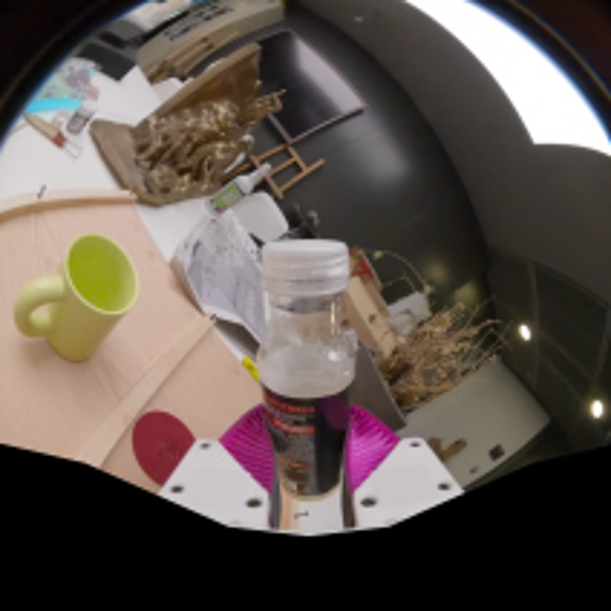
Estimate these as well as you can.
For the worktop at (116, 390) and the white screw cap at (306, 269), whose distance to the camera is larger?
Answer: worktop
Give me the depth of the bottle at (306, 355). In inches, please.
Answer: 3.9
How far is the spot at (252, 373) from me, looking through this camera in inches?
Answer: 17.7
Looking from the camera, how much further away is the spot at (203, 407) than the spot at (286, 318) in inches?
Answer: 7.6
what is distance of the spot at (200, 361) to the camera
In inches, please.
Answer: 13.4
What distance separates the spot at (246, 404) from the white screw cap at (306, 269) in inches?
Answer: 13.9
